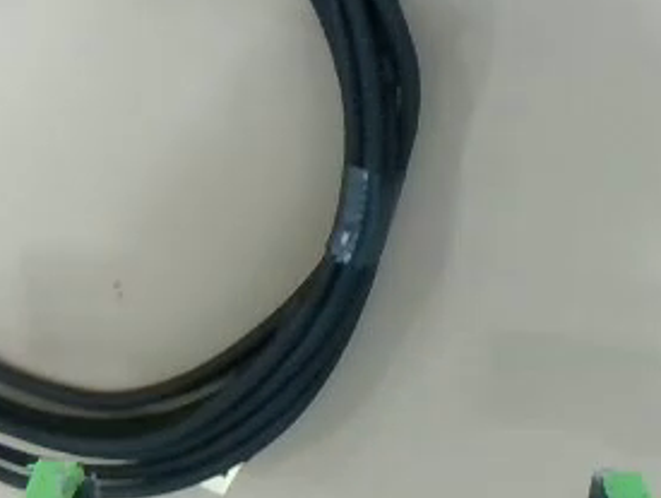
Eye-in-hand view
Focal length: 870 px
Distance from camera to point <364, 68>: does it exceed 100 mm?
Yes.
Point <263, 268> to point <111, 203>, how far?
Best guess: 38 mm.
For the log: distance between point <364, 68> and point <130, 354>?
91 mm or so.
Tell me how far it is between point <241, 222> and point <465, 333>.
Roughly 57 mm in a straight line.
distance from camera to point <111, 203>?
Maybe 200 mm.
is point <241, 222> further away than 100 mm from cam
Yes.
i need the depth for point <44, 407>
The camera is 210 mm from point <44, 407>.
